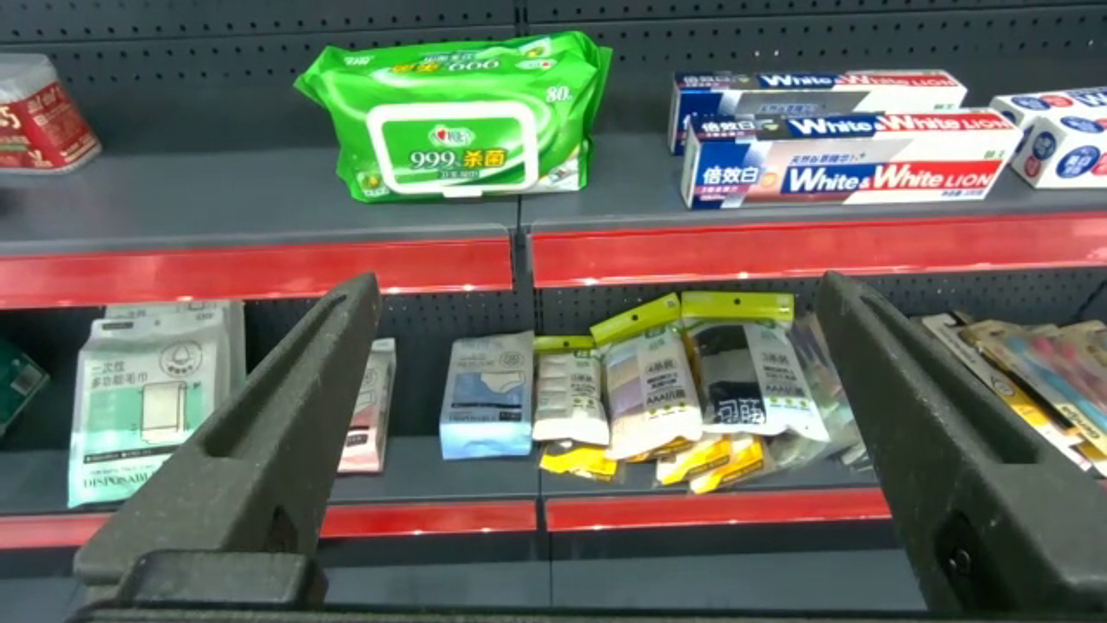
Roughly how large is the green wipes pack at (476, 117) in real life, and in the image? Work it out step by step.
Real span ≈ 18.4 cm
Opposite edges: (335, 126), (596, 110)
Span in pixels = sqrt((596 - 335)^2 + (126 - 110)^2) = 261 px
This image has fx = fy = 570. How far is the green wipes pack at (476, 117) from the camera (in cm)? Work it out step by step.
Depth = focal length * real span / span in pixels = 570 * 18.4 / 261 = 40.2 cm
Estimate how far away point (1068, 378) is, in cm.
84.7
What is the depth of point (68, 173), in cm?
50.4
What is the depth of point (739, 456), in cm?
68.8
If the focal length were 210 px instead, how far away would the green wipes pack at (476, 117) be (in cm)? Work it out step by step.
Depth = focal length * real span / span in pixels = 210 * 18.4 / 261 = 14.8 cm
